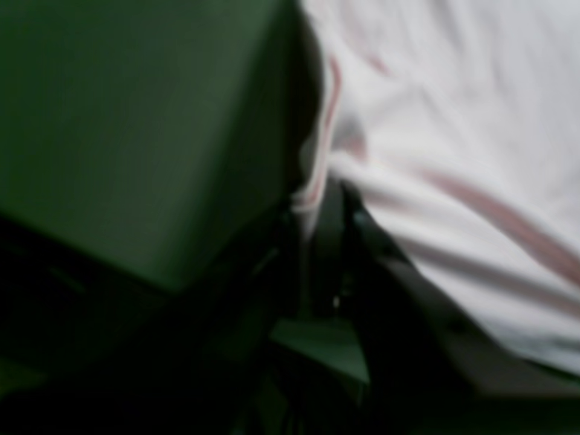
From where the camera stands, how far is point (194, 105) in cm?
15.7

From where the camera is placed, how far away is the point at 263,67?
6.51 inches

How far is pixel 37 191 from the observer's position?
0.14 m

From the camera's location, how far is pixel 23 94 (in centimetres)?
14.0

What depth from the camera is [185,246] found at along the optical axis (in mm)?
159

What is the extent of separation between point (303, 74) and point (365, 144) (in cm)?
4.8

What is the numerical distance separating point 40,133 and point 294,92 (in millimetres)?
112

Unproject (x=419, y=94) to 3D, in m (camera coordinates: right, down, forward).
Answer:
(0.074, -0.070, 0.183)

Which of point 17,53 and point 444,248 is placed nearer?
point 17,53

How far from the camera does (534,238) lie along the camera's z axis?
0.21m

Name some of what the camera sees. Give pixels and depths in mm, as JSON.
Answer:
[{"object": "t-shirt", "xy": [494, 151], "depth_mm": 203}]

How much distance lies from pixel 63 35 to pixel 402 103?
0.528ft

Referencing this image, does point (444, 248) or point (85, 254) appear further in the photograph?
point (444, 248)

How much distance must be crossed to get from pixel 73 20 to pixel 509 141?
24.7cm

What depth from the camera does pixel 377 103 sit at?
0.17 meters

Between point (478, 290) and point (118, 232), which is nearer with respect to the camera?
point (118, 232)

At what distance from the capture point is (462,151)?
0.19 m

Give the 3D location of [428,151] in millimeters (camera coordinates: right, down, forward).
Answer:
(80, -38, 184)
